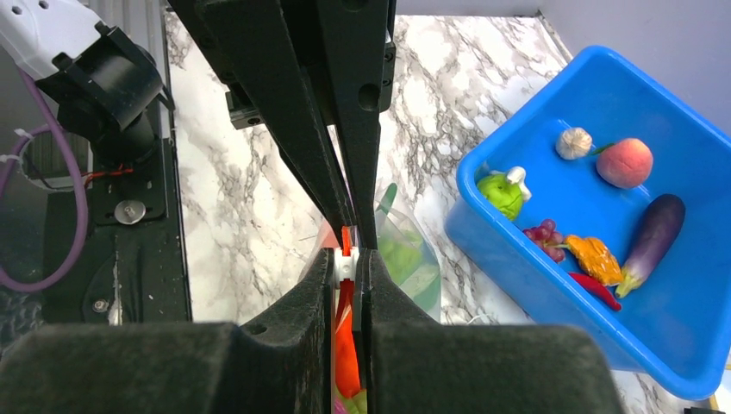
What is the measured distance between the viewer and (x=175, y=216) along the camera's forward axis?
16.48 inches

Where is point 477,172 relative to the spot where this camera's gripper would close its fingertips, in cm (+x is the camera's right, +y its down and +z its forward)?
(13.1, -6.0, 27.2)

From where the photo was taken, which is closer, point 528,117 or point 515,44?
point 528,117

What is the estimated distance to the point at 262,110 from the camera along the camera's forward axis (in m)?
0.12

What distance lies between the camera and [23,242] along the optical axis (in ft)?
1.21

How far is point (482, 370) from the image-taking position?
0.03 meters

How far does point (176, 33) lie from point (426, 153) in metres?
0.40

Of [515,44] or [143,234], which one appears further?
[515,44]

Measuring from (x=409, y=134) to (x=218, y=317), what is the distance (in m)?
0.35

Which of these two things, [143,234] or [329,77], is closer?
[329,77]

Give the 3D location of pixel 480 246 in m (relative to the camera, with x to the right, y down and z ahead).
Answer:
(0.130, 0.042, 0.431)

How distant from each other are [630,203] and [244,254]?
0.58 meters

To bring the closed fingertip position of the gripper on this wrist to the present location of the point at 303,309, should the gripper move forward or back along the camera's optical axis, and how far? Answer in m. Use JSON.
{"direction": "back", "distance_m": 0.063}

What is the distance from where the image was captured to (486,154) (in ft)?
1.29

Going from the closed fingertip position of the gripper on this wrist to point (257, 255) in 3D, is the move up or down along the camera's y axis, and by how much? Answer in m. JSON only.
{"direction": "down", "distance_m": 0.033}

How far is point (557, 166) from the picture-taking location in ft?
1.90

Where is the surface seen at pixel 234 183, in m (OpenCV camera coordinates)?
(-0.162, -0.032, 0.453)

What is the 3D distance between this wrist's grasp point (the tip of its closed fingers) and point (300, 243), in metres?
0.30

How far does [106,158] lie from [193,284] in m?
0.17

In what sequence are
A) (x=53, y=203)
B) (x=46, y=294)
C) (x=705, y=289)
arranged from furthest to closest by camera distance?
(x=705, y=289) > (x=53, y=203) > (x=46, y=294)

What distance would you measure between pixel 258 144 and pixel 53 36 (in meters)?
0.23

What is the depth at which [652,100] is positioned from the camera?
0.53 metres

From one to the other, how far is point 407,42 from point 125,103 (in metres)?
0.46

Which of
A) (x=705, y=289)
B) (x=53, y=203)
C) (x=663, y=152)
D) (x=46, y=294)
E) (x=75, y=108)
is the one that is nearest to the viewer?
(x=75, y=108)

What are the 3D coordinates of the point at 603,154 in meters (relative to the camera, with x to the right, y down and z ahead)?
(0.362, -0.084, 0.569)

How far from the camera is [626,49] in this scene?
0.65 metres

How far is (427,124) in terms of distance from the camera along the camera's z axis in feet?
1.85
